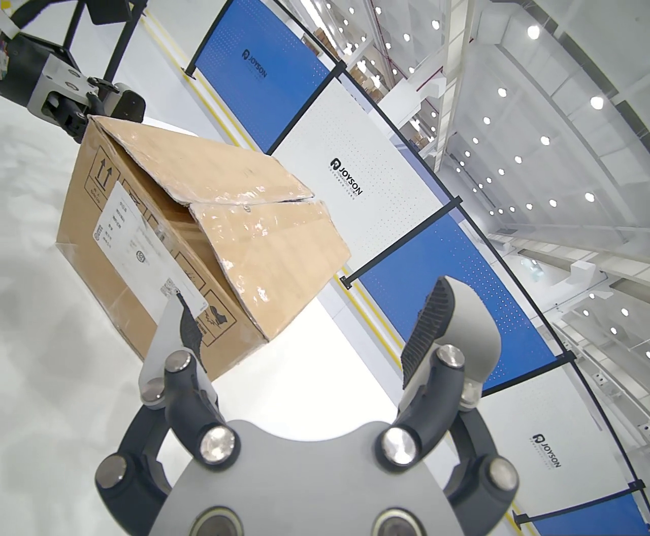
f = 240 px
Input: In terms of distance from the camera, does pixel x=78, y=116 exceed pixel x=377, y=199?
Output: No
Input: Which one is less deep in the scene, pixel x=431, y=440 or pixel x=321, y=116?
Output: pixel x=431, y=440
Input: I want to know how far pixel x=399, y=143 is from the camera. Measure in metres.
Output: 2.11
